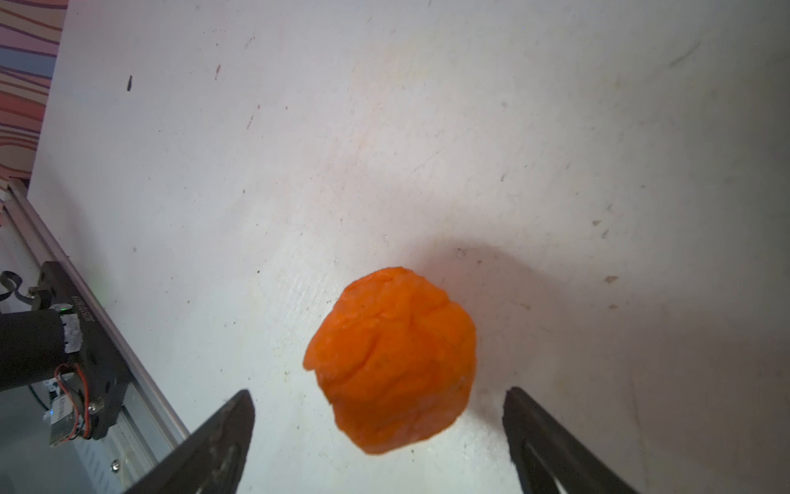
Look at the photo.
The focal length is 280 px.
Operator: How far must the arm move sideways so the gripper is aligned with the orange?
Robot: right by 2 mm
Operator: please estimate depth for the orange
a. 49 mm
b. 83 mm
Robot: b
